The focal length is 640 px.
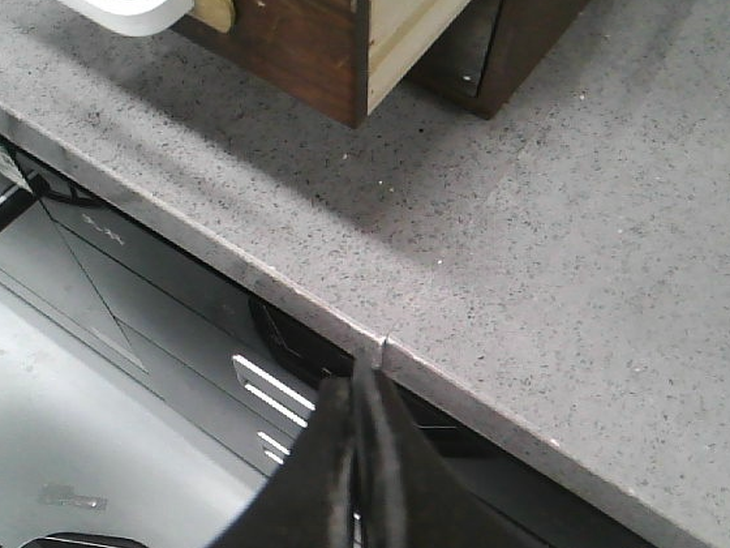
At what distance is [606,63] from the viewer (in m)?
0.455

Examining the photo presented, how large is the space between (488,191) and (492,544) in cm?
33.9

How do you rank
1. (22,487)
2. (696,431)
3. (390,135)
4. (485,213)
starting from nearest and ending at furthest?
1. (696,431)
2. (485,213)
3. (390,135)
4. (22,487)

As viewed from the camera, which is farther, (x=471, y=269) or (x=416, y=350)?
(x=471, y=269)

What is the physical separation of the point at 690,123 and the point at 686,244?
0.330ft

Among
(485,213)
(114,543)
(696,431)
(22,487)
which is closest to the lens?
(696,431)

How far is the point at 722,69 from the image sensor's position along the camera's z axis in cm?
45.7

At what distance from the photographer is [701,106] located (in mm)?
437

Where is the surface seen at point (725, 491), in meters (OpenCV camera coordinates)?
(0.166, 0.100, 0.308)

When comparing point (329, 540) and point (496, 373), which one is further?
point (496, 373)

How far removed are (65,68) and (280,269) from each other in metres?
0.219

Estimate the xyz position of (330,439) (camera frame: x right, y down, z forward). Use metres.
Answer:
(-0.005, 0.023, 0.090)

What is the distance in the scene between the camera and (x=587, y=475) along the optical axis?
31.5 cm

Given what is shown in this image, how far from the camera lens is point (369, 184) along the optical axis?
39.0 cm

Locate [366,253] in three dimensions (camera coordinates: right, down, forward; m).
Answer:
(0.001, -0.012, 0.365)

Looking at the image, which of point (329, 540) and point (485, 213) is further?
point (485, 213)

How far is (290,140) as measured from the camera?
0.405m

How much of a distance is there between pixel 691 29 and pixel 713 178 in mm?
143

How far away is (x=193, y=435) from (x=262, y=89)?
38.33 inches

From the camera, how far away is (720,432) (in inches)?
12.67

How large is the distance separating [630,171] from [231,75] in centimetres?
26.7

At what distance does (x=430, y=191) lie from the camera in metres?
0.389

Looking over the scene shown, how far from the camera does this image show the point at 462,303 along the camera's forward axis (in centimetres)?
35.1
